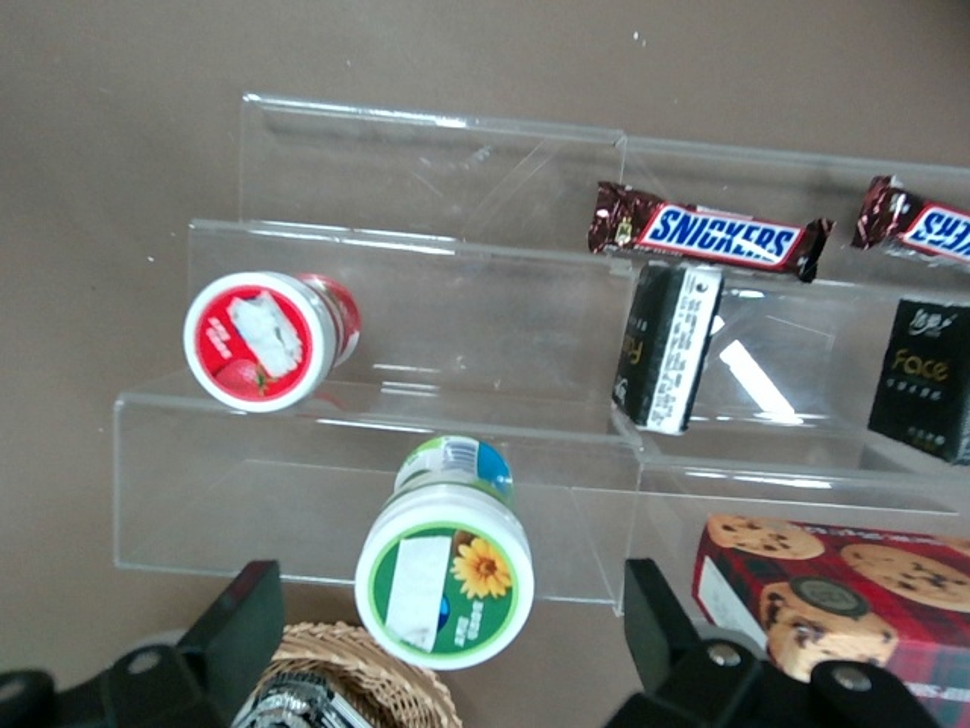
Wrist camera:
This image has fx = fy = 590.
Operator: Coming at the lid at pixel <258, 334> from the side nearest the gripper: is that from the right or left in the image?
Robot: right
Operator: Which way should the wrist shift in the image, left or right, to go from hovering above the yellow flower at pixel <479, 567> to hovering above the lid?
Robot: left
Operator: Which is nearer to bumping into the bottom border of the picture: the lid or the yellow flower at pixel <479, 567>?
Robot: the yellow flower
